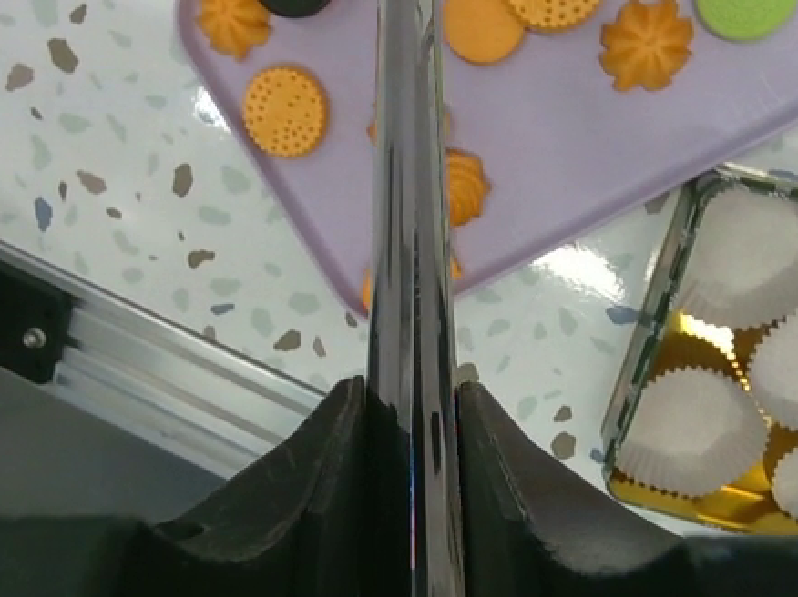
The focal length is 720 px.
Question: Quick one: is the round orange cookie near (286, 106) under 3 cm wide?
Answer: no

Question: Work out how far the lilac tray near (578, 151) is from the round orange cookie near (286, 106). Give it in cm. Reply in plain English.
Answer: The distance is about 15.4 cm.

